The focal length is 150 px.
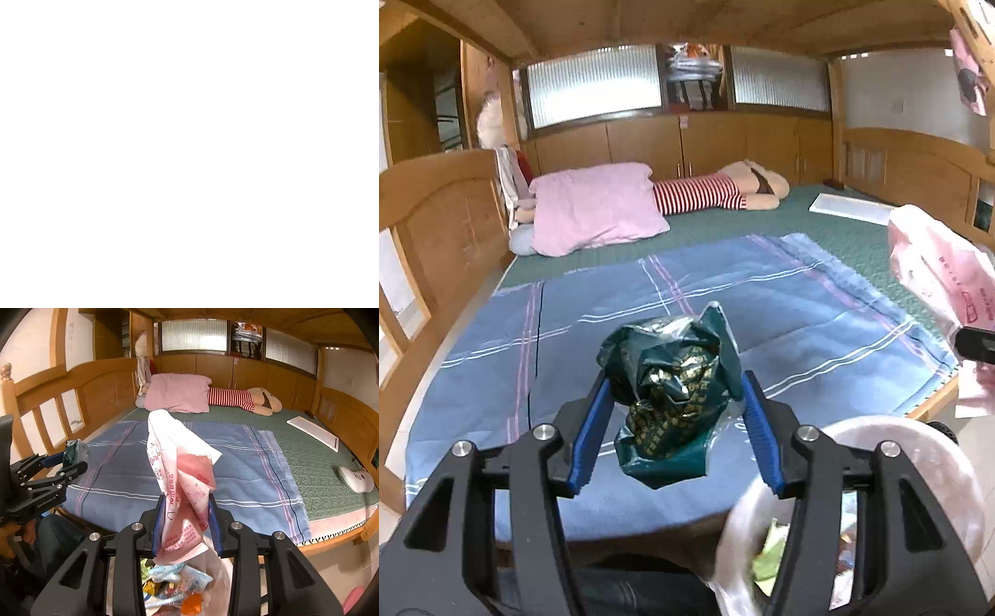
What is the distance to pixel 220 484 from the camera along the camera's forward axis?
0.456 m

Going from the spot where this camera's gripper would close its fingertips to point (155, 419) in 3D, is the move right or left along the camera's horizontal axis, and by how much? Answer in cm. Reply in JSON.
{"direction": "left", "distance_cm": 3.1}

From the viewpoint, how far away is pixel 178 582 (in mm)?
232

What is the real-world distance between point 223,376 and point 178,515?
1564 millimetres

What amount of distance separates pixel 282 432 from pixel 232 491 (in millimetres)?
653

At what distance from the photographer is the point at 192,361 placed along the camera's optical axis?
4.160ft

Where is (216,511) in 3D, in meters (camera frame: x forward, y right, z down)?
(0.095, 0.020, 0.034)

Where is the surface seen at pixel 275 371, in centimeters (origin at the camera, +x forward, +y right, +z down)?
(112.4, 94.3, -96.9)

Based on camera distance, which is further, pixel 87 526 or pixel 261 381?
pixel 261 381

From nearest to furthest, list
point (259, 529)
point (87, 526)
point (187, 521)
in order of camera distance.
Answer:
1. point (187, 521)
2. point (259, 529)
3. point (87, 526)

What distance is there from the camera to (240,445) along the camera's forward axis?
641 millimetres

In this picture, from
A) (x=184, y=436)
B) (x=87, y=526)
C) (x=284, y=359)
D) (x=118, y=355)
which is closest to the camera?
(x=184, y=436)

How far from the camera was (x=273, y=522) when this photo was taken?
0.331 meters

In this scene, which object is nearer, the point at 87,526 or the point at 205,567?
the point at 205,567

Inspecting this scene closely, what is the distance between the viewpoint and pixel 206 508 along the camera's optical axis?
11.0cm

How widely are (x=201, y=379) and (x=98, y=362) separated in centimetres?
83.8

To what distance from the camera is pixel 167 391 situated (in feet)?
3.388

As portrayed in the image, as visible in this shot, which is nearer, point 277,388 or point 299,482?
point 299,482

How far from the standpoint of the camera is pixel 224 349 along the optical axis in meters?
1.177

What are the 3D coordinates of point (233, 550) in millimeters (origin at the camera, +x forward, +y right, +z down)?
(63, 24, 46)

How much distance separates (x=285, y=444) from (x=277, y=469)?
0.896 feet

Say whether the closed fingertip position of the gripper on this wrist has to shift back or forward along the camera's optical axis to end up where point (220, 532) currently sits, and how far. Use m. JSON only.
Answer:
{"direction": "back", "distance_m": 0.055}

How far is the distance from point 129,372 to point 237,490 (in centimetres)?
117.4

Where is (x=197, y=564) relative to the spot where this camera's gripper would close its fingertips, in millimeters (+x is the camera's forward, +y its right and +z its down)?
(127, 19, 182)

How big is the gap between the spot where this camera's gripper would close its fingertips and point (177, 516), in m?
0.024

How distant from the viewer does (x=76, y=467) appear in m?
0.158

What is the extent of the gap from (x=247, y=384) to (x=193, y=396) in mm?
739
